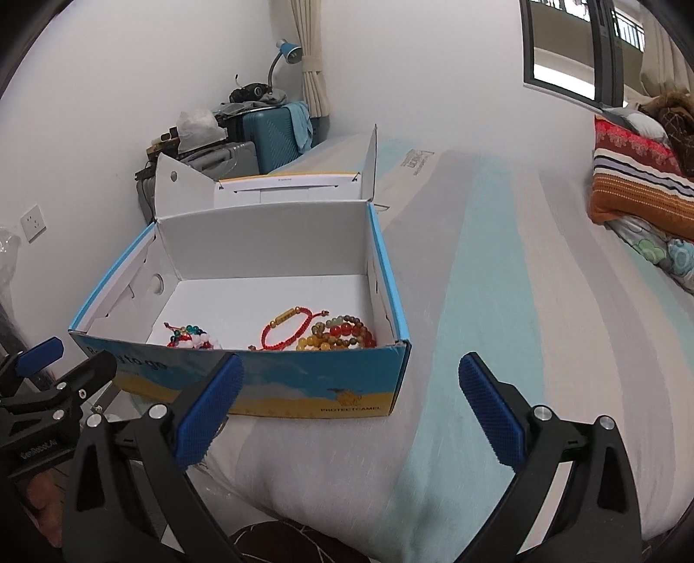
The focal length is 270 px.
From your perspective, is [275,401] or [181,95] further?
[181,95]

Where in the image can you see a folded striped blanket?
[642, 190]

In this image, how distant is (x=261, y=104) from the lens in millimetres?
910

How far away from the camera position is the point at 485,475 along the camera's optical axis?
172 millimetres

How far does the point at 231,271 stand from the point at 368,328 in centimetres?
23.0

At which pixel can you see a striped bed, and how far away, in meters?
[499, 303], 0.343 meters

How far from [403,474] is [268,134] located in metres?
1.12

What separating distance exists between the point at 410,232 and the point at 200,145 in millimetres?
786

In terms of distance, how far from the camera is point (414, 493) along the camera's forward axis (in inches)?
6.64

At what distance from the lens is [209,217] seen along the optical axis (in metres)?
0.33

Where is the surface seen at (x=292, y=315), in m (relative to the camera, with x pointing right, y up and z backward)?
(-0.078, -0.042, -0.330)

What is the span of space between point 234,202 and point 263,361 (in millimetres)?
487

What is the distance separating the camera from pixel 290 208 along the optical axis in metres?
0.33

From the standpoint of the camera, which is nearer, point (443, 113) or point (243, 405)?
point (243, 405)

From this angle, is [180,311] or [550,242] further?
[550,242]

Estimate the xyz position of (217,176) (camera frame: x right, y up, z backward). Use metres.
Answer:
(-0.465, 0.359, -0.773)

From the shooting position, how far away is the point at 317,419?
0.23 meters

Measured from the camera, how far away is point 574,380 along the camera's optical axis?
22.8cm

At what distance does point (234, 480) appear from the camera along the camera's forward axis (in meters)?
0.18

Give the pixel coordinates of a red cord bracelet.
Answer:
[289,327]
